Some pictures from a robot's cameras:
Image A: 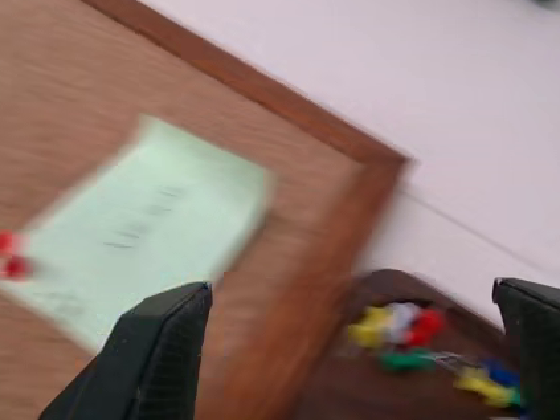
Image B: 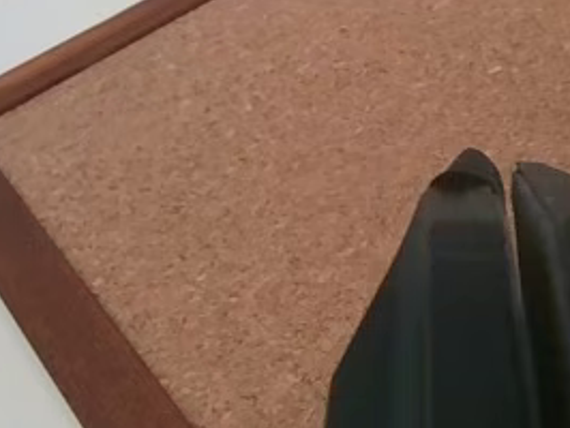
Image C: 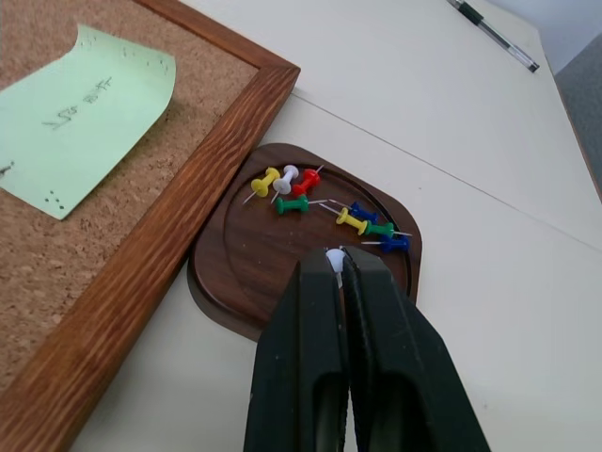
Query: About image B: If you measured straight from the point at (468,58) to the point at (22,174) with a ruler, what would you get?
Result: Estimated: 14.5 cm.
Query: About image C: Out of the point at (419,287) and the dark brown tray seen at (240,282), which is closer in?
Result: The dark brown tray seen at (240,282) is the nearer one.
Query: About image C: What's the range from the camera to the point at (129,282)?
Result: About 11.5 cm.
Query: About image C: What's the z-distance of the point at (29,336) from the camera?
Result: The camera is 10.0 cm from the point at (29,336).
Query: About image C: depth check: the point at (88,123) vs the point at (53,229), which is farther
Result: The point at (88,123) lies farther out.
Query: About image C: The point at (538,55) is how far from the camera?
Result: 49.2 cm, roughly.
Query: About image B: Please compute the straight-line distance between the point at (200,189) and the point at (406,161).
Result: It comes to 6.1 cm.
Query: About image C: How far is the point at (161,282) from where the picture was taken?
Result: 11.9 cm from the camera.
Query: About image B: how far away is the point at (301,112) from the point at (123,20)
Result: Around 9.9 cm.
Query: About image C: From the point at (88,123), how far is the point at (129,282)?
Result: 7.0 cm
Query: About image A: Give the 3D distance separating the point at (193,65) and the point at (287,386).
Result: Straight line: 15.0 cm.
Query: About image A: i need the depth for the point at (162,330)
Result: About 7.7 cm.
